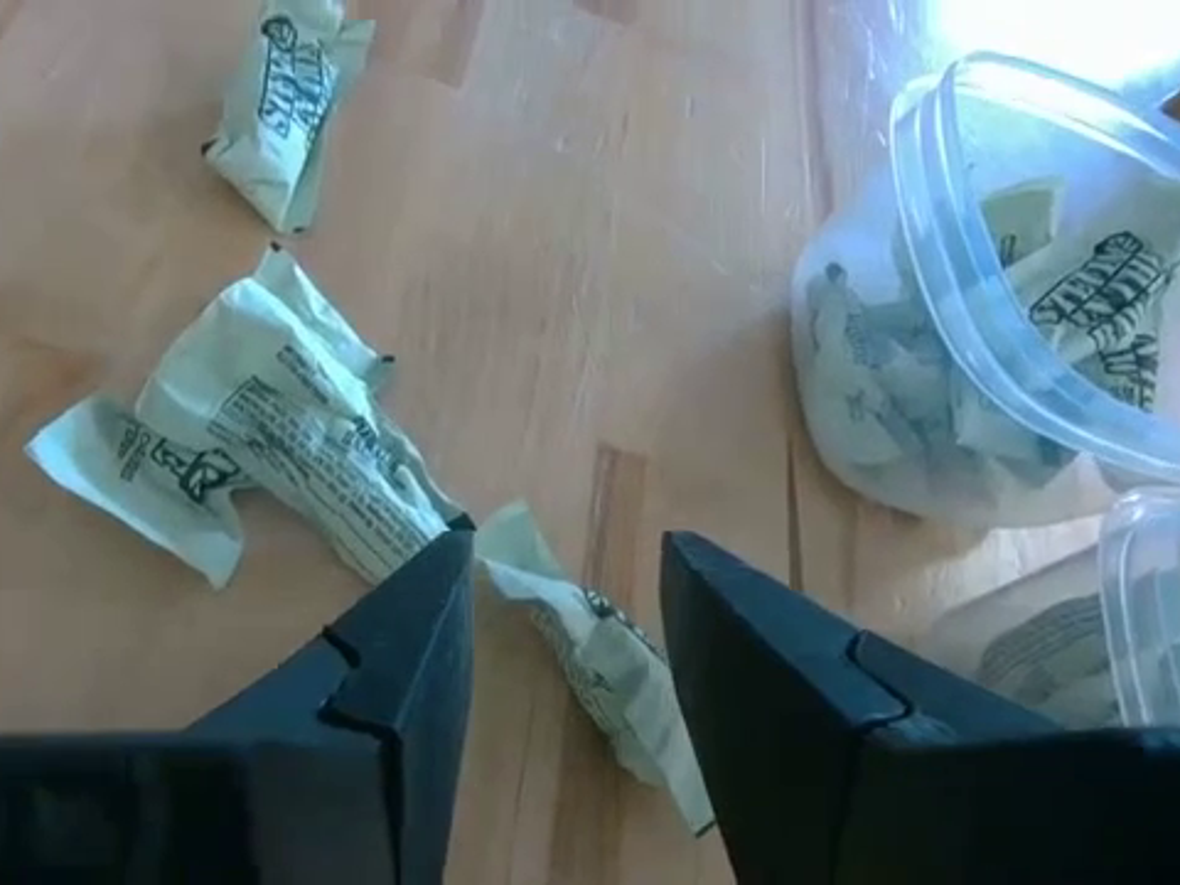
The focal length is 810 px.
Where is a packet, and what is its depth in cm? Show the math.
Position in the image: (303, 60)
Edge pixels: (230, 88), (327, 122)
Size in pixels = sqrt((327 - 230)^2 + (122 - 88)^2) = 103 px
Actual size: about 1.9 cm
Depth = focal length * actual size / size in pixels = 810 * 1.9 / 103 = 14.9 cm
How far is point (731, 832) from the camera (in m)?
0.09
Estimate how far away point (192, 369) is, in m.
0.12
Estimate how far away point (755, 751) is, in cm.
7.9
